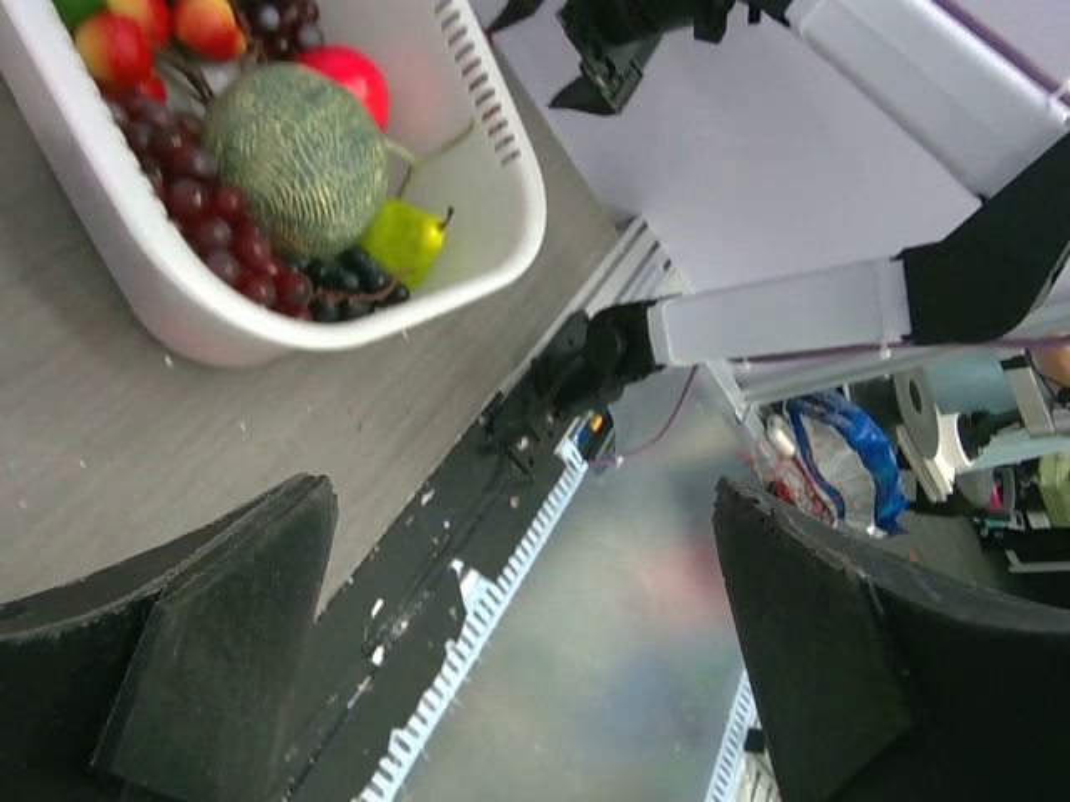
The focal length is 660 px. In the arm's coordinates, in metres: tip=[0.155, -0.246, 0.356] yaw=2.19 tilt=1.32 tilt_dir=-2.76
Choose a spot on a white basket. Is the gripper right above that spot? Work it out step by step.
White basket: pixel (432, 54)
Spot straight below the gripper: (147, 583)
Gap right in the image ≈ 0.094 m
Gap up in the image ≈ 0.379 m
Image right, in the arm's axes = (cos(yaw), sin(yaw)) = (cos(2.19), sin(2.19)) = (-0.580, 0.814)
Image up, in the arm's axes = (-sin(yaw), cos(yaw)) = (-0.814, -0.580)
Move = gap right × image right + gap up × image up = 0.094 × (-0.580, 0.814) + 0.379 × (-0.814, -0.580) = (-0.363, -0.143) m
Goal = tip + move = (0.155, -0.246) + (-0.363, -0.143) = (-0.208, -0.389) m
Distance to move = √((-0.363)² + (-0.143)²) = 0.390 m
Lined up (within 0.02 m)? 0.390 ≥ 0.02, so no
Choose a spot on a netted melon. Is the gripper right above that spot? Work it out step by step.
Netted melon: pixel (295, 141)
Spot straight below the gripper: (147, 583)
Gap right in the image ≈ 0.006 m
Gap up in the image ≈ 0.244 m
Image right, in the arm's axes = (cos(yaw), sin(yaw)) = (cos(2.19), sin(2.19)) = (-0.580, 0.814)
Image up, in the arm's axes = (-sin(yaw), cos(yaw)) = (-0.814, -0.580)
Move = gap right × image right + gap up × image up = 0.006 × (-0.580, 0.814) + 0.244 × (-0.814, -0.580) = (-0.202, -0.137) m
Goal = tip + move = (0.155, -0.246) + (-0.202, -0.137) = (-0.047, -0.383) m
Distance to move = √((-0.202)² + (-0.137)²) = 0.244 m
Lined up (within 0.02 m)? 0.244 ≥ 0.02, so no
